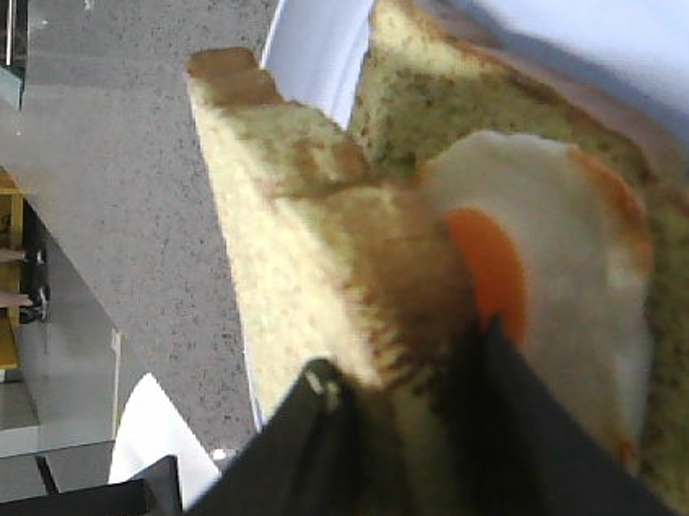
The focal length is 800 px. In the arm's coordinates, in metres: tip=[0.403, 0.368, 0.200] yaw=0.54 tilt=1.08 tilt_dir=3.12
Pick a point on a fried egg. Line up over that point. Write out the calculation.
Fried egg: at (535, 271)
Spot straight below the gripper: (638, 391)
Gap right in the image ≈ -0.010 m
Gap up in the image ≈ 0.021 m
Image right, in the arm's axes = (cos(yaw), sin(yaw)) = (cos(0.54), sin(0.54)) = (0.858, 0.514)
Image up, in the arm's axes = (-sin(yaw), cos(yaw)) = (-0.514, 0.858)
Move = gap right · image right + gap up · image up = -0.010 · (0.858, 0.514) + 0.021 · (-0.514, 0.858) = (-0.019, 0.013) m
Target = tip + move = (0.403, 0.368) + (-0.019, 0.013) = (0.384, 0.381) m
Distance to move = √((-0.019)² + 0.013²) = 0.023 m
Lined up already (within 0.02 m)? 0.023 ≥ 0.02, so no
